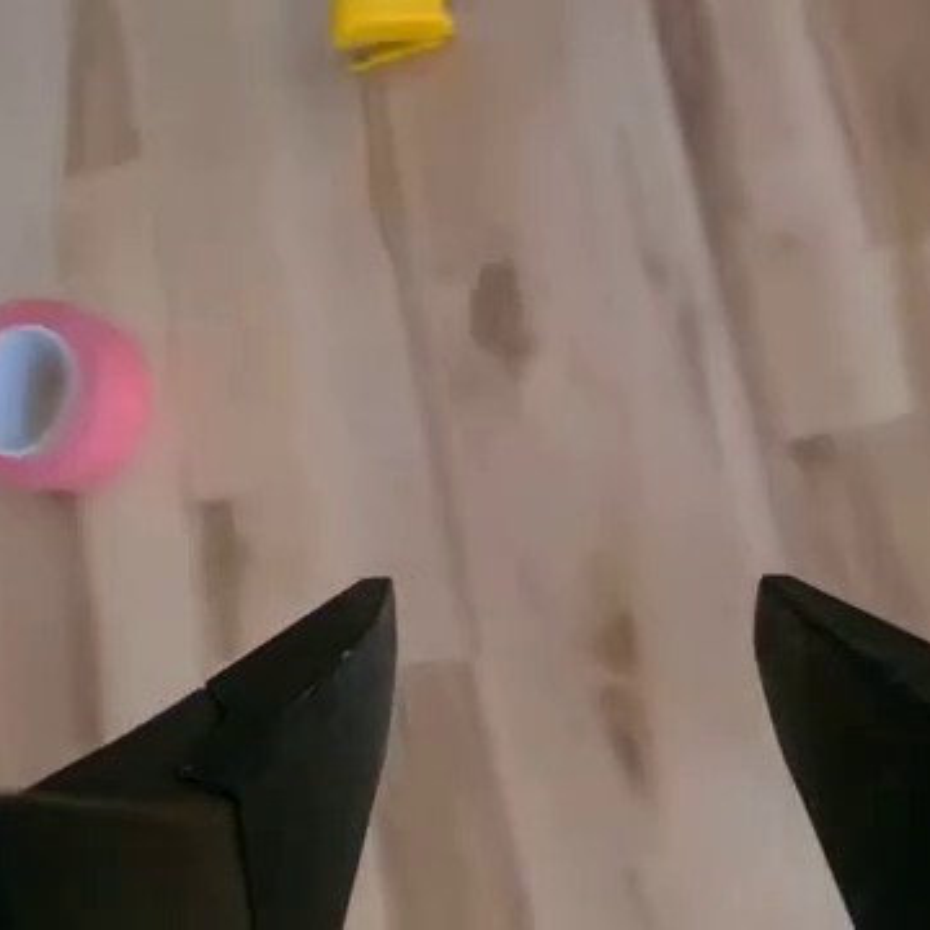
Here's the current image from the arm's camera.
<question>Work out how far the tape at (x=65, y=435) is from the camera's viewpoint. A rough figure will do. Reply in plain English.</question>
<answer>As far as I can tell, the tape at (x=65, y=435) is 262 mm from the camera.</answer>
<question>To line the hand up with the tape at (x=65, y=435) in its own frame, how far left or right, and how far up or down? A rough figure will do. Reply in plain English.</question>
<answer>The sideways and vertical offset from the gripper's axis to the tape at (x=65, y=435) is 151 mm left and 28 mm down.</answer>
